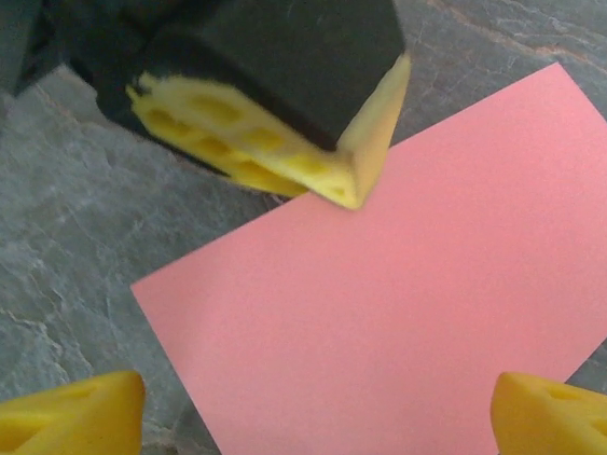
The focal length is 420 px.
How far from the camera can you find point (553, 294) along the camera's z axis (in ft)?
0.485

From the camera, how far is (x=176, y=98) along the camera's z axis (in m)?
0.083

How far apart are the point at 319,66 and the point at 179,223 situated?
0.316 feet

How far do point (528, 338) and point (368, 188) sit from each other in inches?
3.18

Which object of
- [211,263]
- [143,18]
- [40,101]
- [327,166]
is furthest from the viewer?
[40,101]

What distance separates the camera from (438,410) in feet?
0.408

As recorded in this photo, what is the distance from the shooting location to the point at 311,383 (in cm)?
11.8

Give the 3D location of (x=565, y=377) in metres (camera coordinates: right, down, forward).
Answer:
(0.089, 0.051, 0.138)

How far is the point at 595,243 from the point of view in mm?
161

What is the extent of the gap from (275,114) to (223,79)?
0.46 inches

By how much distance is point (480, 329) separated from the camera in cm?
13.6

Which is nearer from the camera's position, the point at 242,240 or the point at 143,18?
the point at 143,18

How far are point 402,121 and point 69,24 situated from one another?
0.485 ft

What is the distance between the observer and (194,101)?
82mm

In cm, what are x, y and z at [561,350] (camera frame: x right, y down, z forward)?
(8.9, 4.3, 14.1)

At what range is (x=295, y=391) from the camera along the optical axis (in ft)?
0.384

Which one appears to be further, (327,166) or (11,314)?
(11,314)

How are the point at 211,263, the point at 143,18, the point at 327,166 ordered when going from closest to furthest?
the point at 143,18
the point at 327,166
the point at 211,263

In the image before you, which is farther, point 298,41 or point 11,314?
point 11,314

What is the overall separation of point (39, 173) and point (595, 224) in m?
0.218

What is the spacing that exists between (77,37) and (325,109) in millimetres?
46

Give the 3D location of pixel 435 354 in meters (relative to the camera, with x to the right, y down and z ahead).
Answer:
(0.041, 0.040, 0.130)

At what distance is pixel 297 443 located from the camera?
0.113 m
